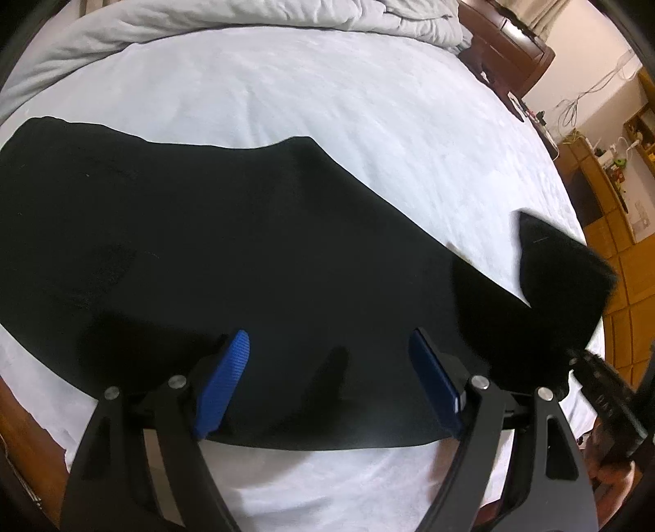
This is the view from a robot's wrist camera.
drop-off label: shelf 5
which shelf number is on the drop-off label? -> The label says shelf 5.
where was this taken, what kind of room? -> looks like a bedroom
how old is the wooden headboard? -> Can't tell its age from a photo.
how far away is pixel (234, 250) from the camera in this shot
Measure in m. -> Pixel (234, 250) sits about 0.147 metres away.
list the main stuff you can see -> black cloth, white bedding, gripper jaws with blue pads, wooden furniture, cables, part of a hand
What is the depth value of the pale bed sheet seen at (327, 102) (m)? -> Close to 0.271 metres.
